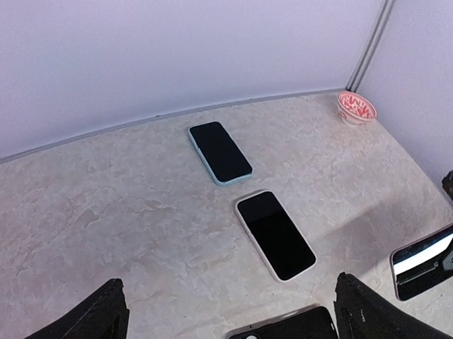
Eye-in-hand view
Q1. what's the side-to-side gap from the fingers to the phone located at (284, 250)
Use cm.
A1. 8 cm to the right.

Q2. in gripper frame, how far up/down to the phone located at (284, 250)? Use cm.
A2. 18 cm down.

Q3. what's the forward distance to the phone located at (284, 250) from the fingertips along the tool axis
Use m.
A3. About 0.20 m.

